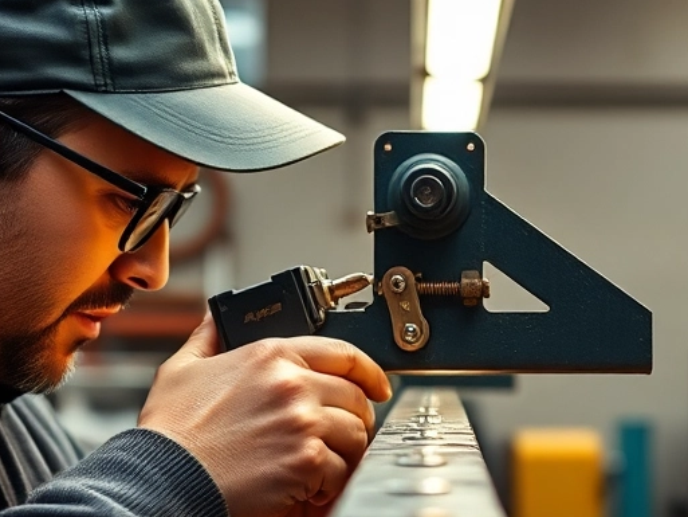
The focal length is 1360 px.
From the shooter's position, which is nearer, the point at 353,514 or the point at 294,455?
the point at 353,514

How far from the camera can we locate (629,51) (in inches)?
233

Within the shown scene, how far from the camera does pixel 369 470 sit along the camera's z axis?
30.5 inches

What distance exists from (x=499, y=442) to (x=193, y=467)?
492cm

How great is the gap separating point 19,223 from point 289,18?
512 centimetres

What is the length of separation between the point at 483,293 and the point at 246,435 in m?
0.25

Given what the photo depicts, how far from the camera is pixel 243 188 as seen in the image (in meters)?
5.91

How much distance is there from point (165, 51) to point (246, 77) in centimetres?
468

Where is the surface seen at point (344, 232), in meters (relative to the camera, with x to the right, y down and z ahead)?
(0.00, -0.11, 5.91)

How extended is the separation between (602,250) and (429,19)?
4.27 meters

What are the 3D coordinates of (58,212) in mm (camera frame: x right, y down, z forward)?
(-200, -32, 983)

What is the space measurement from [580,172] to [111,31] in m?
5.08

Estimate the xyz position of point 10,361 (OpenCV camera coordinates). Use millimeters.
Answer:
(-247, 77, 1033)

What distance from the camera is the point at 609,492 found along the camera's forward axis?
5209mm

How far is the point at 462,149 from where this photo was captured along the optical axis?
1.02 m

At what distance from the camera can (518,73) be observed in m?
5.91

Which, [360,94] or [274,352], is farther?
[360,94]

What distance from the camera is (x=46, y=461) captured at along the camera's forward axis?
4.18 ft

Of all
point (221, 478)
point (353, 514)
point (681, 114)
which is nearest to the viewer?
point (353, 514)

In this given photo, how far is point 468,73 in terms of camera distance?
1897mm

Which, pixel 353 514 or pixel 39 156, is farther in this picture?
pixel 39 156

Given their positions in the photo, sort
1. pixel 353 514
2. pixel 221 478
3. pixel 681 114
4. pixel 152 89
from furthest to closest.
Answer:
1. pixel 681 114
2. pixel 152 89
3. pixel 221 478
4. pixel 353 514

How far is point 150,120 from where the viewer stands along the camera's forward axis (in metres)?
0.96
